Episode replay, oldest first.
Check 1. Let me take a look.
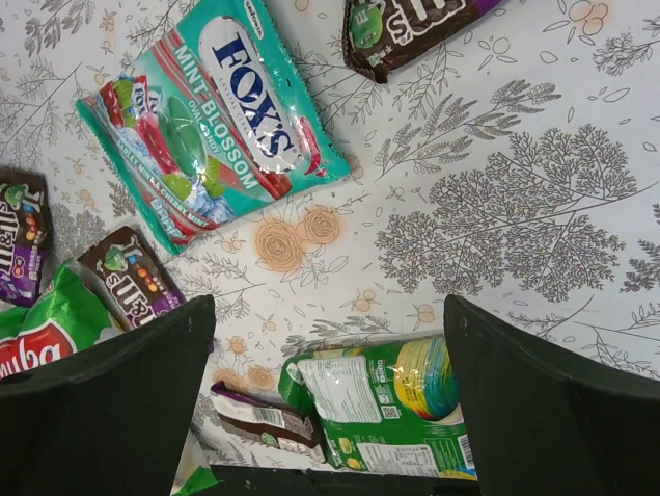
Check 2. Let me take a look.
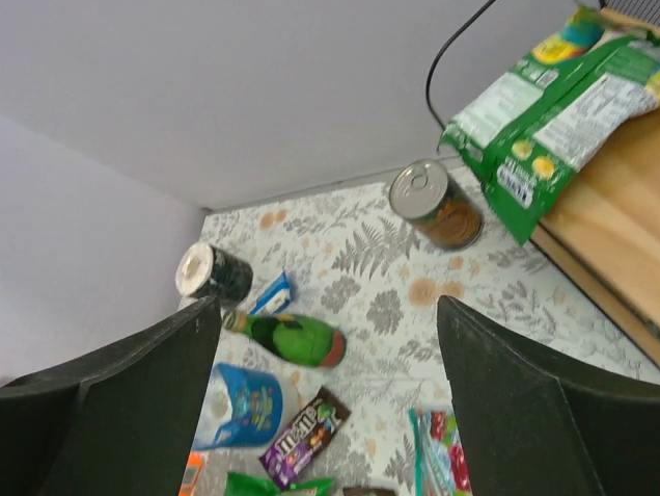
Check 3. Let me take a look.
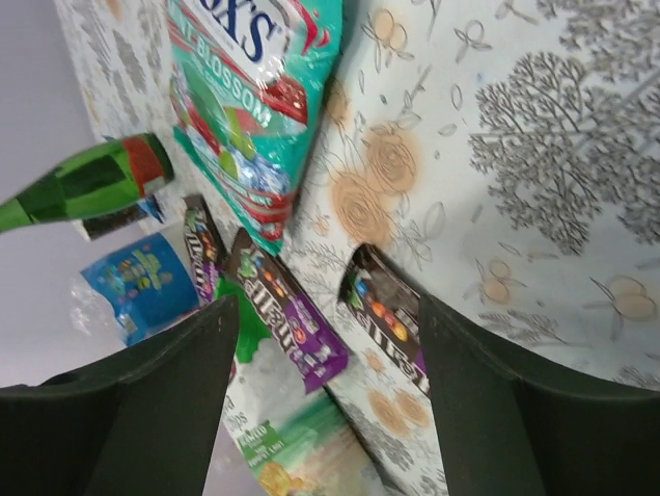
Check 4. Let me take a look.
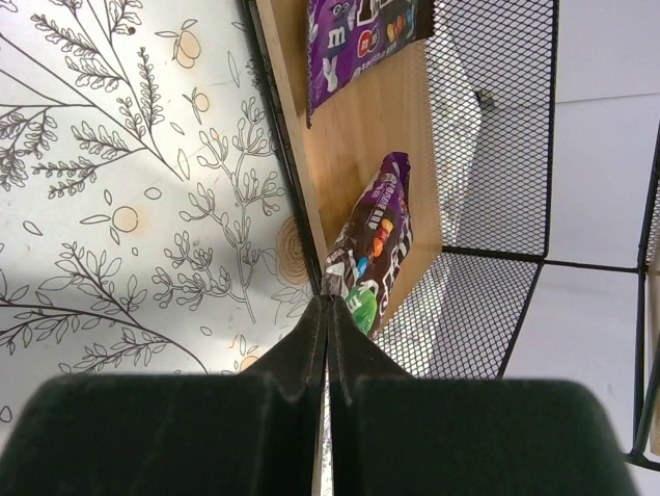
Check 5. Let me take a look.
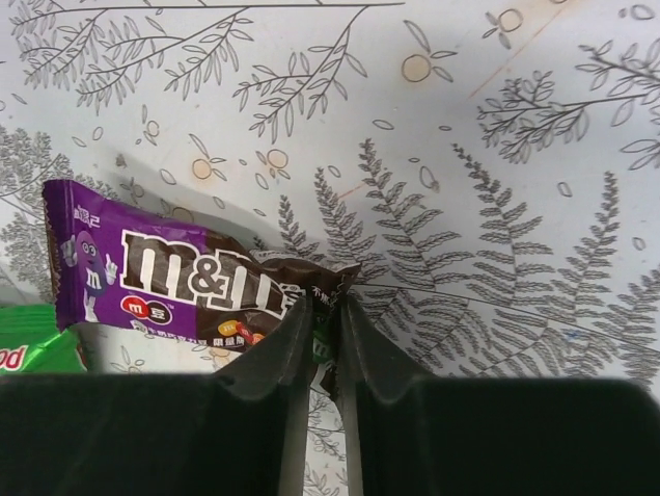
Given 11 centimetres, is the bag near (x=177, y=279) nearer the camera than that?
no
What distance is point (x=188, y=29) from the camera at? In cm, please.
14.6 centimetres
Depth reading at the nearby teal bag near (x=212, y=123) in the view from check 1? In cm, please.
26.4 centimetres
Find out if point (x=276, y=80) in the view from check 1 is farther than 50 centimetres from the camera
no
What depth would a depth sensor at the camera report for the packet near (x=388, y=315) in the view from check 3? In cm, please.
20.0 centimetres
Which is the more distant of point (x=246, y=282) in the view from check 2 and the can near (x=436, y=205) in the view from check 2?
point (x=246, y=282) in the view from check 2
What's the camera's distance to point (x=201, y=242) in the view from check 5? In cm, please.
14.5 centimetres
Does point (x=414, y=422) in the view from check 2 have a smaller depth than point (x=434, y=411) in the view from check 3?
no
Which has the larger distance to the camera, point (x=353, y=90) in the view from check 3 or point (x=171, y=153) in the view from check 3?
point (x=171, y=153) in the view from check 3
